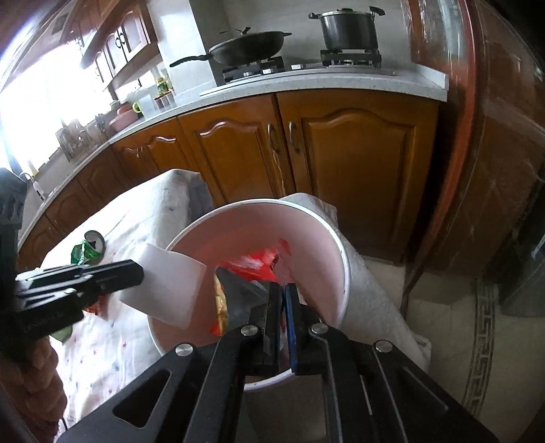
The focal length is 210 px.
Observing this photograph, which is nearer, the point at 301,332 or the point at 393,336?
the point at 301,332

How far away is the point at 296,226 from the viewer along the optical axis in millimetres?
241

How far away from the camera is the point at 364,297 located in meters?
0.36

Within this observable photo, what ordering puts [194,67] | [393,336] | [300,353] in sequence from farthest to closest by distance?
[194,67], [393,336], [300,353]

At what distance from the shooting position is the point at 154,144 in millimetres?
881

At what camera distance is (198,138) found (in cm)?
74.6

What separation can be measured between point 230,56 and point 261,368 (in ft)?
3.13

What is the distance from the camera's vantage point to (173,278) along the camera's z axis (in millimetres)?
149

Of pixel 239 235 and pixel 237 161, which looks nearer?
pixel 239 235

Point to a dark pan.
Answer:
(248, 47)

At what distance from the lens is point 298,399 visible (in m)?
0.23

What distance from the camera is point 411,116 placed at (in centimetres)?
38.2

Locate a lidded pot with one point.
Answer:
(347, 29)

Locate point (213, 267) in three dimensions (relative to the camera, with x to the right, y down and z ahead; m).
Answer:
(-0.086, 0.045, 0.275)

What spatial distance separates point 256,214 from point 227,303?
0.475ft

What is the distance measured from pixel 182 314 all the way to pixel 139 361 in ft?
0.32

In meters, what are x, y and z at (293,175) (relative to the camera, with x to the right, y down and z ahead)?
(0.058, -0.206, 0.714)

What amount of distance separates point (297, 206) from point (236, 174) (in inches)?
26.09

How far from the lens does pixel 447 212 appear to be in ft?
1.36
